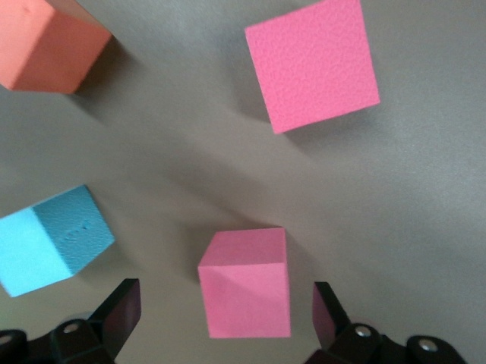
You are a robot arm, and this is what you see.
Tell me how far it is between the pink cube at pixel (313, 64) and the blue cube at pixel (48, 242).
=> approximately 213 millimetres
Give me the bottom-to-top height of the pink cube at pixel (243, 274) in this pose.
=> approximately 60 millimetres
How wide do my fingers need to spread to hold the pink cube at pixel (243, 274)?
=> approximately 59 millimetres
